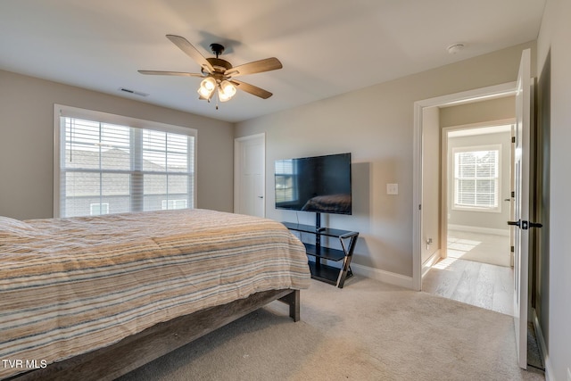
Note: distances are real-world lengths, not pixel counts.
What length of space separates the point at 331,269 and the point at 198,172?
2745 mm

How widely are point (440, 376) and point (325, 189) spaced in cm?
215

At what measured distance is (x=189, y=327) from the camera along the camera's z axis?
5.08 ft

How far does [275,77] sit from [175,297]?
96.6 inches

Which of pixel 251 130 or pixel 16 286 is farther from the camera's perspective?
pixel 251 130

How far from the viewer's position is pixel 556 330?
1379 millimetres

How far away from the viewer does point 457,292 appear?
2.81m

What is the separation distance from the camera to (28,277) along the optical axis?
101cm

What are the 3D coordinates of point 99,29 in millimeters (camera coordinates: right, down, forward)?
(-1477, -1275, 2033)

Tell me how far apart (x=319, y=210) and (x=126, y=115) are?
302cm

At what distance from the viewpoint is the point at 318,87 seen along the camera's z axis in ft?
10.6

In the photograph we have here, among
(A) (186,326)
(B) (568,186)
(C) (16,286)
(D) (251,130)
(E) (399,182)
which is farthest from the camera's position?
(D) (251,130)

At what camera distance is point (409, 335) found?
1981 mm

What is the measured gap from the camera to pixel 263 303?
1.99m

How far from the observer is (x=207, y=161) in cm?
459

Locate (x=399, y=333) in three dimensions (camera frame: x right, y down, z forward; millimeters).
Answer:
(891, 1118, 2006)

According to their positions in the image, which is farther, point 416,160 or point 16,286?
point 416,160

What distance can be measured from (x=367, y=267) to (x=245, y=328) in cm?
183

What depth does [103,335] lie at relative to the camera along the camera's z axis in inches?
45.4

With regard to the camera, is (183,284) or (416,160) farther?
(416,160)

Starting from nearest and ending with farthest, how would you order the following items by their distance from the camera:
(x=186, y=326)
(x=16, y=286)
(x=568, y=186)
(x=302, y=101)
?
(x=16, y=286)
(x=568, y=186)
(x=186, y=326)
(x=302, y=101)

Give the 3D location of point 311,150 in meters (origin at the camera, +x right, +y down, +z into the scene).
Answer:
(0.39, -0.60, 3.80)

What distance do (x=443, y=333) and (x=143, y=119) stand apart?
4373 millimetres
